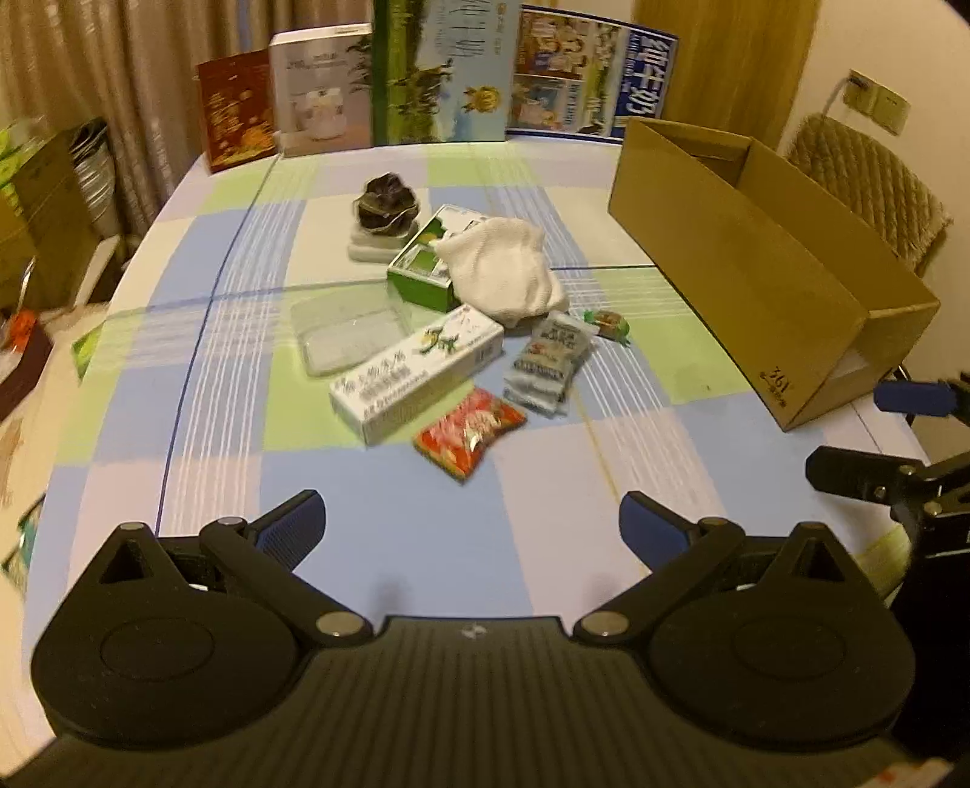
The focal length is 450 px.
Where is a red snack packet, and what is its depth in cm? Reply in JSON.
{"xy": [456, 441], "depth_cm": 27.2}
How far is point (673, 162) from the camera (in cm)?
36.1
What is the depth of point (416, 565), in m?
0.231
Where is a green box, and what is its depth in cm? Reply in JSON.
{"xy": [419, 274], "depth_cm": 35.0}
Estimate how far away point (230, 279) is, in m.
0.377
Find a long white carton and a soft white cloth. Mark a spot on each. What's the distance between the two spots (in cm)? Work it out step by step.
Long white carton: pixel (392, 387), depth ≈ 27.8 cm
Soft white cloth: pixel (500, 272), depth ≈ 33.2 cm
Difference across the image ≈ 11.1 cm
Depth difference = 33.2 - 27.8 = 5.4 cm
Total distance = sqrt(difference across the image^2 + depth difference^2) = sqrt(11.1^2 + 5.4^2) = 12.3 cm
